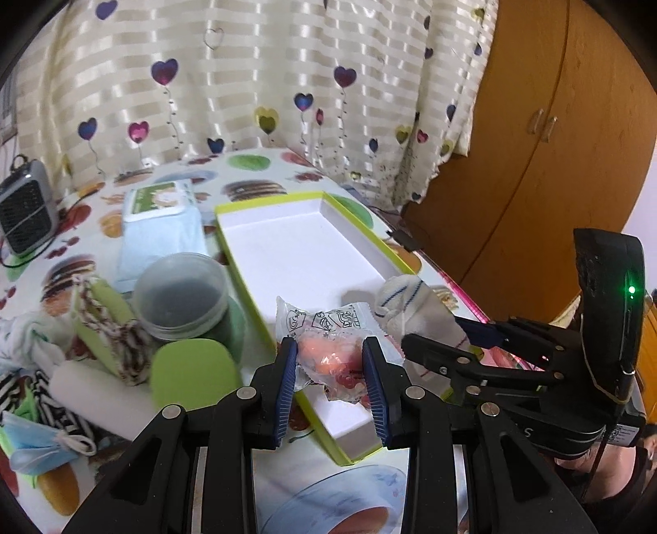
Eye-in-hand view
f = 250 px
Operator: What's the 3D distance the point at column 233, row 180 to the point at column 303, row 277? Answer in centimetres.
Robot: 25.3
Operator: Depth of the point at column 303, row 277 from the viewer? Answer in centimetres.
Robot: 25.6
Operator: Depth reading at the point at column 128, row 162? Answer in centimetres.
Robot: 36.7
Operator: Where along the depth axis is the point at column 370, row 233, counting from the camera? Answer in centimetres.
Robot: 28.1
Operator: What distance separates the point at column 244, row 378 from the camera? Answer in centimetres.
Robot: 17.2
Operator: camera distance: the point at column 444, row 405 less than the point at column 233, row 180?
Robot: Yes
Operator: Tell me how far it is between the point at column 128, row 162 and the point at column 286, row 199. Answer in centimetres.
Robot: 39.7
